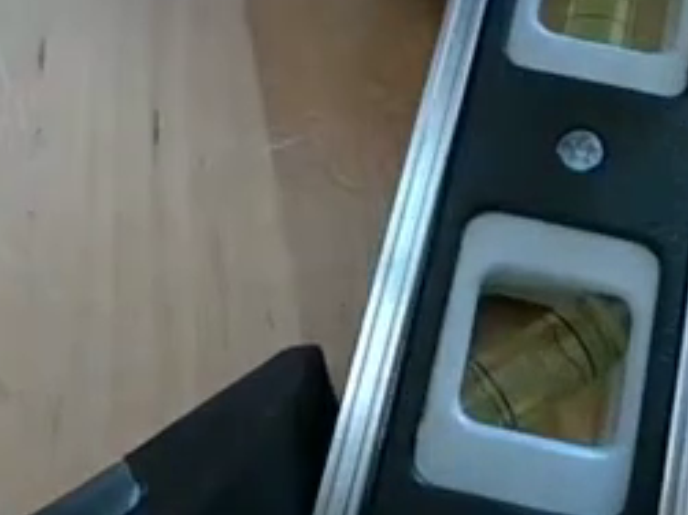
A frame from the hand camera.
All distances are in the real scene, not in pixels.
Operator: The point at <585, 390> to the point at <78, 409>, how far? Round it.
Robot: approximately 6 centimeters
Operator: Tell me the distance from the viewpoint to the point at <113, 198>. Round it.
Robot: approximately 12 centimeters
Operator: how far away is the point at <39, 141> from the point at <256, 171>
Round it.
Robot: approximately 3 centimeters
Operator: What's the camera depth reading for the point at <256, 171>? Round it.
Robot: approximately 12 centimeters
